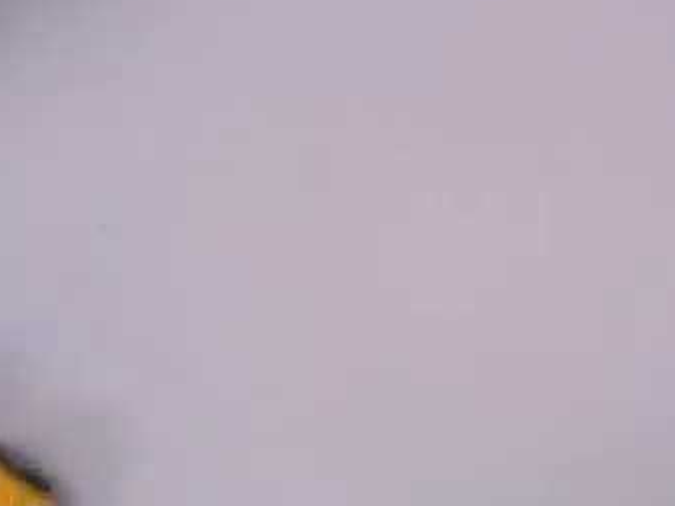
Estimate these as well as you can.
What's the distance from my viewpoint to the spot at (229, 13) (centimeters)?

36.9cm.

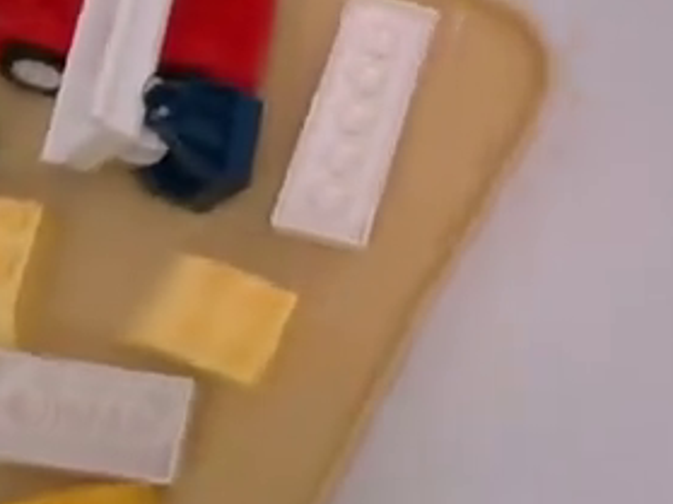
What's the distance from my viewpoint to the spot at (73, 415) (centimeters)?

29.4cm.

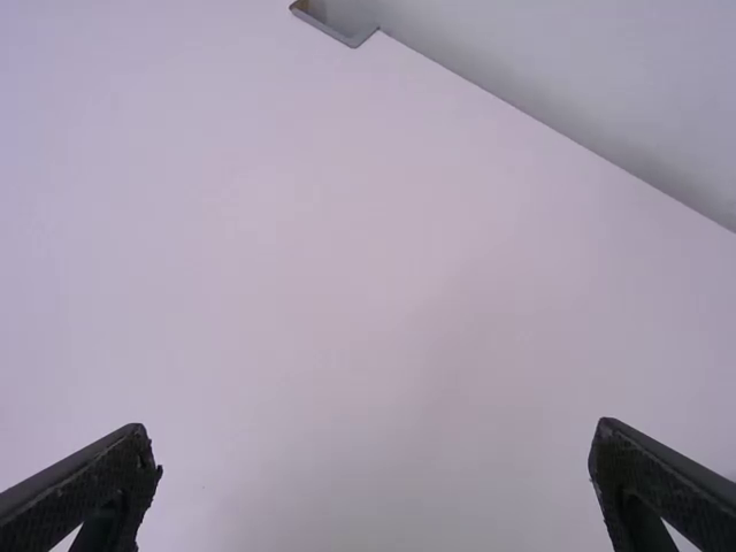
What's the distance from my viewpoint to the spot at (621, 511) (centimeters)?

8.3cm.

